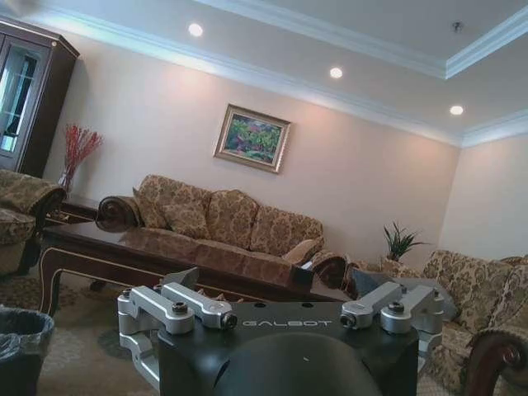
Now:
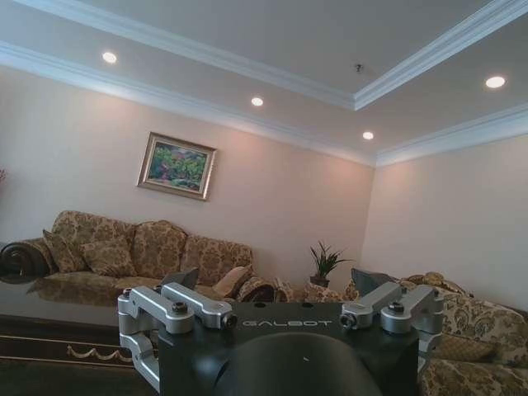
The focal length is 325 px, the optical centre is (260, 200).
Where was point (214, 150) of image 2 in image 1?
[289, 124]
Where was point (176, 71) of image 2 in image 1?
[258, 41]
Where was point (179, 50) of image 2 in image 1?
[263, 17]
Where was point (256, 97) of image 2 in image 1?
[336, 68]
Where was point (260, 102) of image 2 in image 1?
[339, 73]
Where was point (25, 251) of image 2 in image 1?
[118, 204]
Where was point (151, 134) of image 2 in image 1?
[229, 106]
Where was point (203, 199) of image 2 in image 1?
[275, 171]
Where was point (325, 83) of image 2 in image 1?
[413, 49]
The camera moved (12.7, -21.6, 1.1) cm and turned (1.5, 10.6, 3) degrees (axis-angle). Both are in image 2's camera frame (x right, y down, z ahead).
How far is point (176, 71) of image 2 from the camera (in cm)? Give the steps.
Match in image 1: (258, 41)
Lens distortion: small
Without the rotation = (258, 41) rotated by (-1.5, -10.6, -3) degrees = (189, 50)
Shift in y = 50 − 71 = -21 px
Pixels from centre = 50 − 200 = -150 px
Depth = (focal length × move down − pixels from centre × move ahead) ÷ shift = (325 × (-21.6) − (-150) × 1.1) ÷ (-21) = (-7020 − (-165)) ÷ (-21) = -6855 ÷ (-21) = 326.4 cm
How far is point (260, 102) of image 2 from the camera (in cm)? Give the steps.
Match in image 1: (339, 73)
Lens distortion: small
Without the rotation = (339, 73) rotated by (-1.5, -10.6, -3) degrees = (271, 83)
Shift in y = 83 − 102 = -19 px
Pixels from centre = 83 − 200 = -117 px
Depth = (focal length × move down − pixels from centre × move ahead) ÷ shift = (325 × (-21.6) − (-117) × 1.1) ÷ (-19) = (-7020 − (-128.7)) ÷ (-19) = -6891.3 ÷ (-19) = 362.7 cm
